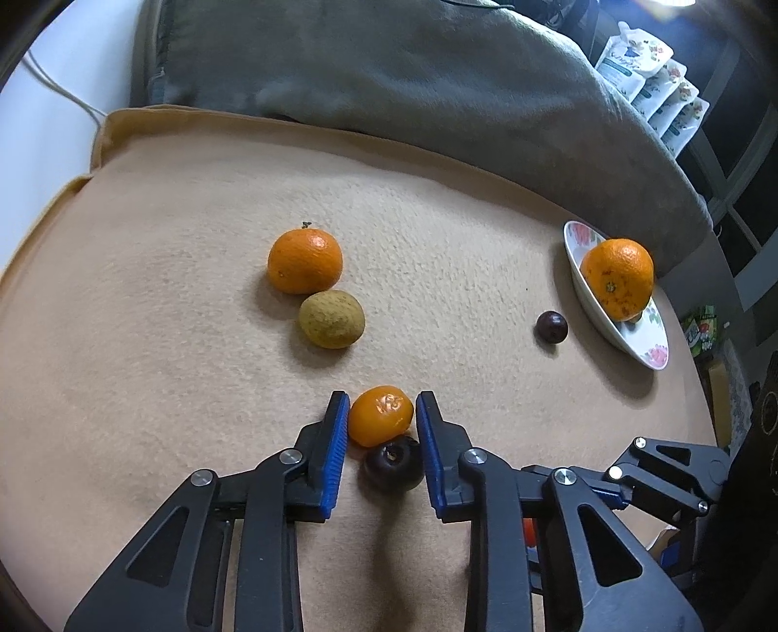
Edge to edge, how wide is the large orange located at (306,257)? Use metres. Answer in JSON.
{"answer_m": 0.036}
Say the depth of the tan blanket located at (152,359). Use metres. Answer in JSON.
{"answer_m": 0.105}
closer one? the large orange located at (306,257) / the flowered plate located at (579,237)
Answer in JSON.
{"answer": "large orange"}
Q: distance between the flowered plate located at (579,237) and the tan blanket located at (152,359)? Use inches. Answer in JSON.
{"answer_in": 14.5}
